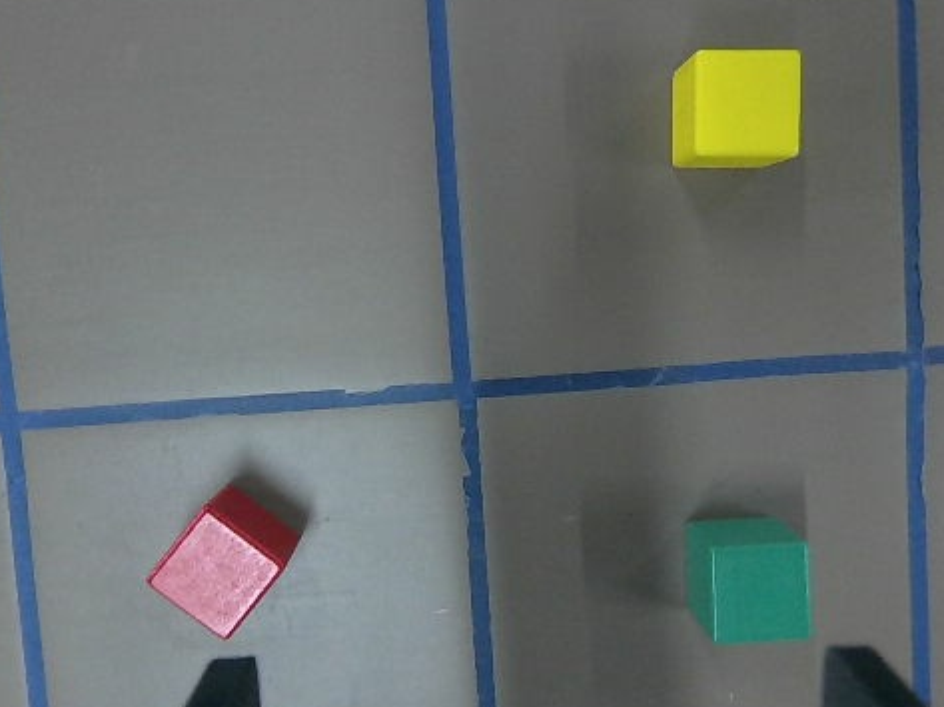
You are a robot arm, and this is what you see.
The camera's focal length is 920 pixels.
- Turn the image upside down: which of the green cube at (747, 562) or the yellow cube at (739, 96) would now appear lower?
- The yellow cube
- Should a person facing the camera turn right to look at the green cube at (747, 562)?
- No
